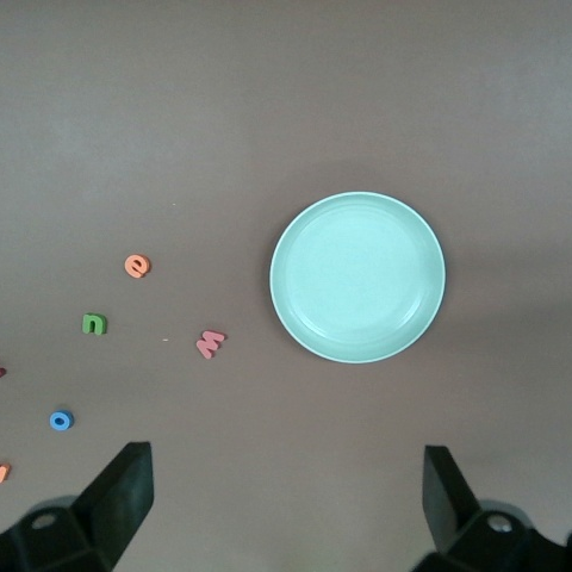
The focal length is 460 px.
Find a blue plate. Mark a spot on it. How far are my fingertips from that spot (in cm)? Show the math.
Where the fingertips would meet: pixel (291, 455), depth ~ 16.4 cm
Blue plate: pixel (358, 277), depth ~ 54.2 cm
Forward = object depth - fingertip depth = 54.2 - 16.4 = 37.8 cm
Right of the fingertips ~ 5.3 cm
Down from the fingertips ~ -7.3 cm
Distance = sqrt(forward**2 + right**2 + down**2) = sqrt(37.8**2 + 5.3**2 + (-7.3)**2) = 38.9 cm
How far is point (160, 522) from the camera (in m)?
0.617
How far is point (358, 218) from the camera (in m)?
0.525
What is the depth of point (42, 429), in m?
0.583
